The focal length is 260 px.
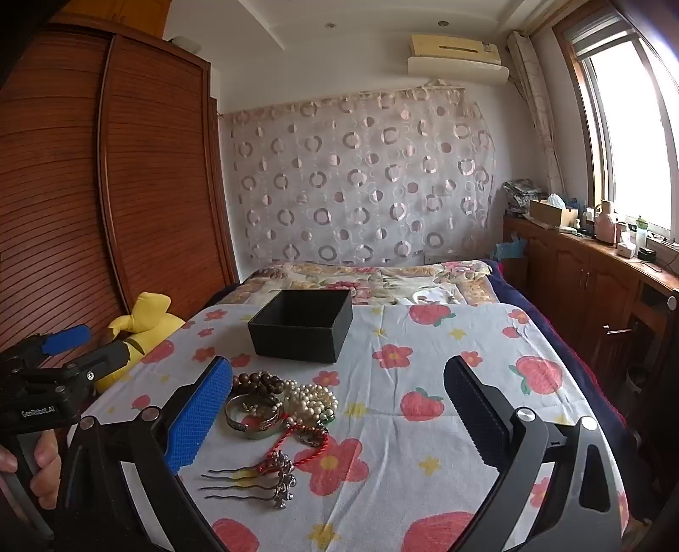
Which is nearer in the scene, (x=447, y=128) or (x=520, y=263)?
(x=520, y=263)

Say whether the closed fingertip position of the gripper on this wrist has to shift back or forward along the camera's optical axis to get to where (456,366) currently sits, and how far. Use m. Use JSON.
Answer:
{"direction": "back", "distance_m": 0.037}

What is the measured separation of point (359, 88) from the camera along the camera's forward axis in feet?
5.64

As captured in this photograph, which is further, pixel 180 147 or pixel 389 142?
pixel 389 142

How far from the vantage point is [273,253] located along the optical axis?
2.35m

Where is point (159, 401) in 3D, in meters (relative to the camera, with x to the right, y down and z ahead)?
(-0.249, 0.160, 0.276)

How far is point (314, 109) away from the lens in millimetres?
1830

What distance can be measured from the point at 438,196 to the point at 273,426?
6.936ft

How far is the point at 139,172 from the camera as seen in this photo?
0.74 metres

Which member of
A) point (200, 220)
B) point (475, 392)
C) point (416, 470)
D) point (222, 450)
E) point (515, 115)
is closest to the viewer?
point (475, 392)

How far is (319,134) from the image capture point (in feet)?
6.26

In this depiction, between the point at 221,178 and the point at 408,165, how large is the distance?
1.64 metres

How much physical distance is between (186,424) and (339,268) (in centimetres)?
150.8

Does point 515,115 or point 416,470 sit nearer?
point 416,470

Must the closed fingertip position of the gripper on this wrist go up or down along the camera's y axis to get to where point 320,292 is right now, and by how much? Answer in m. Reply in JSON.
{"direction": "up", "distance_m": 0.026}

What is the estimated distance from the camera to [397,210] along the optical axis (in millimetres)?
2056

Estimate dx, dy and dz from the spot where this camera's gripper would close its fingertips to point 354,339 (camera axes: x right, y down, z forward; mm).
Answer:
(24, 46, 269)

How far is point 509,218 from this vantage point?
177.9 centimetres

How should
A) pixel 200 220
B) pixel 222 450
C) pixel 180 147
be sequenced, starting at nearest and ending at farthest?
pixel 222 450 < pixel 180 147 < pixel 200 220

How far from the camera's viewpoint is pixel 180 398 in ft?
0.24

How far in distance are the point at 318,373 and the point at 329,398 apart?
0.07 metres

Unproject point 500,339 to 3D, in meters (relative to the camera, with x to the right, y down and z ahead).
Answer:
(0.249, 0.080, 0.341)

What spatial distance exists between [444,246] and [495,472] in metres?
2.12

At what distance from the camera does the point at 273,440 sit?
0.756 ft

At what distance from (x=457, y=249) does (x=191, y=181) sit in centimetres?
201.4

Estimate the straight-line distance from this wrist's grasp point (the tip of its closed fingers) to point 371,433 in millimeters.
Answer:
154

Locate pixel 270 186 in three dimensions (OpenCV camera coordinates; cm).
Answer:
(-59.7, -87.9, 212.5)
